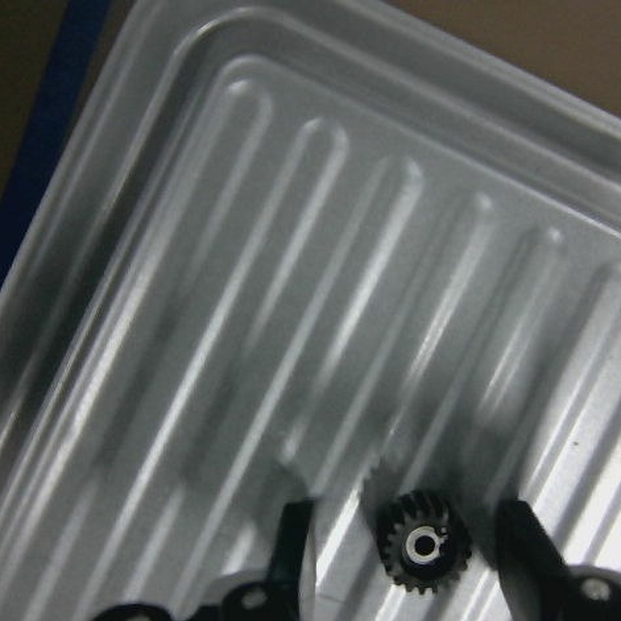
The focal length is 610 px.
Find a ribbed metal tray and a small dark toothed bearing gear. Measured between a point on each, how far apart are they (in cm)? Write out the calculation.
Ribbed metal tray: at (332, 247), depth ≈ 15.0 cm
Small dark toothed bearing gear: at (423, 537), depth ≈ 14.3 cm
Offset across the image ≈ 7.2 cm
Depth offset = 15.0 − 14.3 = 0.7 cm
Total distance = √(offset across the image² + depth offset²) = √(7.2² + 0.7²) = 7.2 cm
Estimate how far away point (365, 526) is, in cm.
15.1
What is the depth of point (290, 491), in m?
0.151
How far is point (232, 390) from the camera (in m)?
0.150
